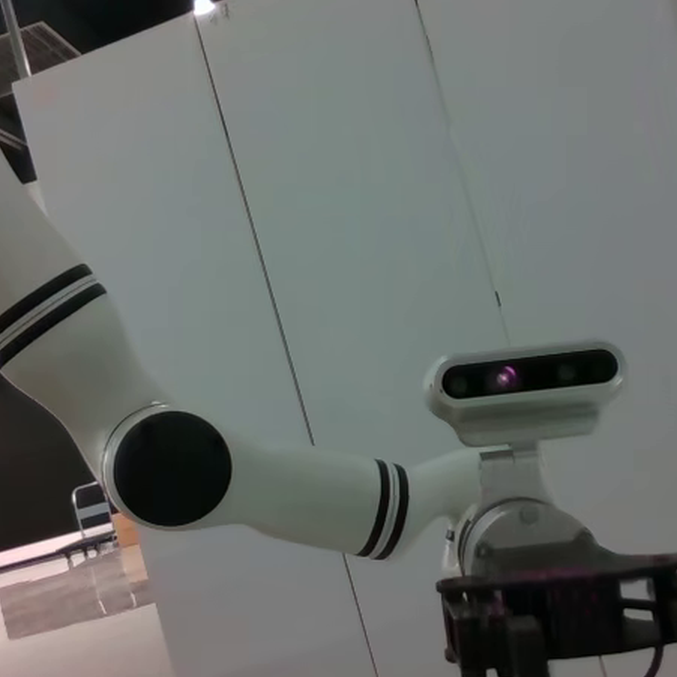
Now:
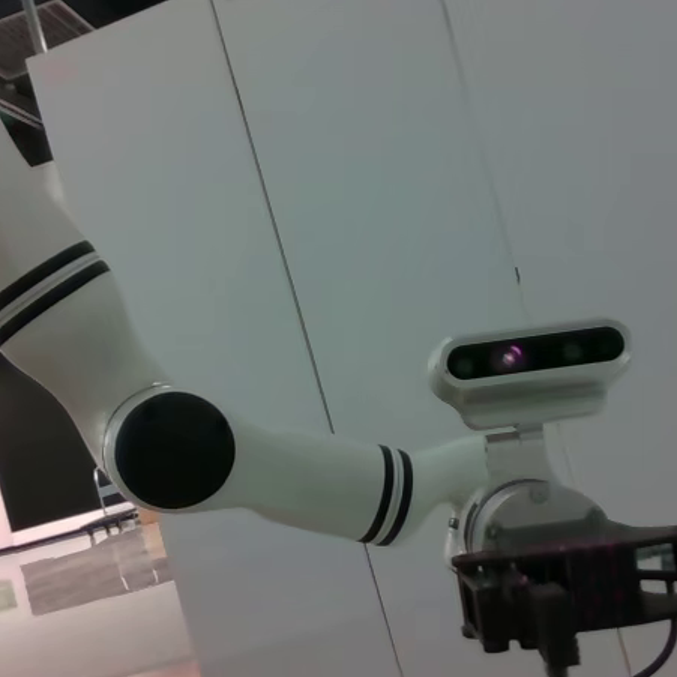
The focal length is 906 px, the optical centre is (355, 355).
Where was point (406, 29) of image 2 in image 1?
[388, 57]
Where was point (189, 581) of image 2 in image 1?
[172, 600]
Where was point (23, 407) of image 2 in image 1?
[1, 428]
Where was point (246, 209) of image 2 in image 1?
[230, 231]
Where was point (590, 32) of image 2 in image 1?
[568, 62]
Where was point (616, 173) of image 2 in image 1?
[593, 199]
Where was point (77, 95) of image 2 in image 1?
[62, 118]
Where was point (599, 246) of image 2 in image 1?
[577, 270]
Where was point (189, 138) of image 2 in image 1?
[174, 161]
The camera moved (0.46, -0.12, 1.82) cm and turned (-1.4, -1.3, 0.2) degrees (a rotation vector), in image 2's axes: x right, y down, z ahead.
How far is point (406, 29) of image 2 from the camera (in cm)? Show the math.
Match in image 1: (388, 57)
Lens distortion: small
Without the rotation = (388, 57) rotated by (1.4, 1.3, -0.2) degrees = (408, 32)
Disparity in y = 32 − 29 = 3 px, too small to triangulate
Depth ≈ 168.5 cm
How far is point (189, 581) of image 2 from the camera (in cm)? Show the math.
Match in image 1: (172, 600)
Lens distortion: small
Without the rotation = (172, 600) rotated by (1.4, 1.3, -0.2) degrees = (195, 576)
Disparity in x = 195 − 189 = 6 px, too small to triangulate
Depth ≈ 170.7 cm
